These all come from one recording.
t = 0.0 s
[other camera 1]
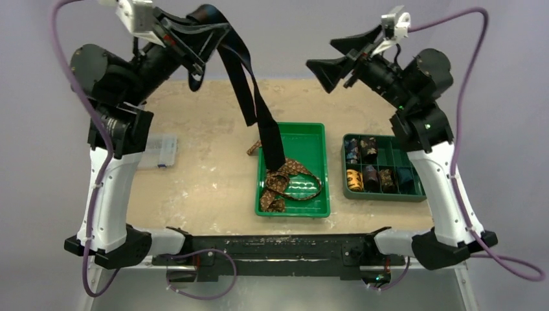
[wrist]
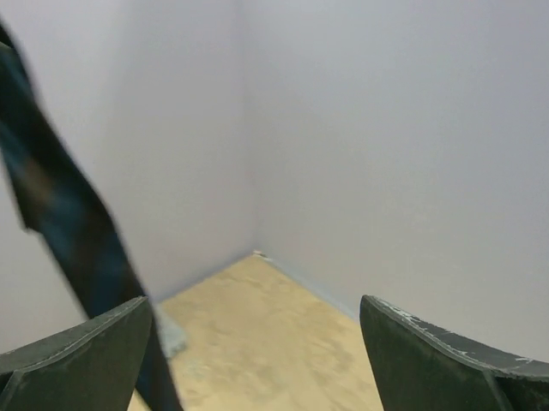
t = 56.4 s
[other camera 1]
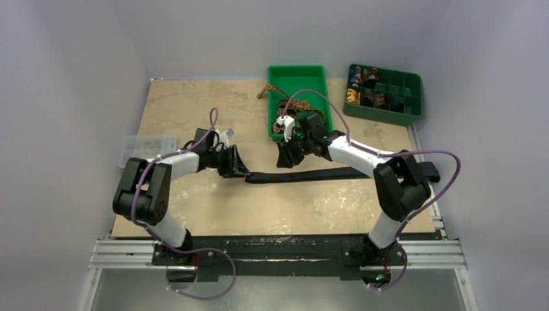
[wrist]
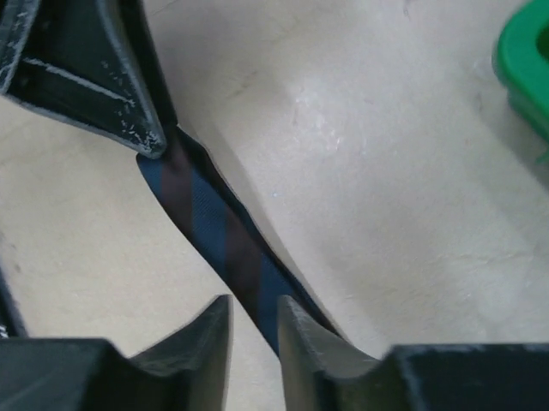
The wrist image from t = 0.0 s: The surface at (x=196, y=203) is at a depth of 37 in.
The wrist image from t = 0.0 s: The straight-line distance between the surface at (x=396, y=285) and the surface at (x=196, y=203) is 20 in.
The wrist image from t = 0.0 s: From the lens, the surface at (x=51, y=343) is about 3 in away.
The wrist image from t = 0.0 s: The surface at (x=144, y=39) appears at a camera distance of 28 in.
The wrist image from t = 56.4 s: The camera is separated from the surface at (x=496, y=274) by 7 in.
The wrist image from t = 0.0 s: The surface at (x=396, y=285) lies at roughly 29 in from the camera.
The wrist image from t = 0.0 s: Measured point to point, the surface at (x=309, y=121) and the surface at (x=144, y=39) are 14 in apart.
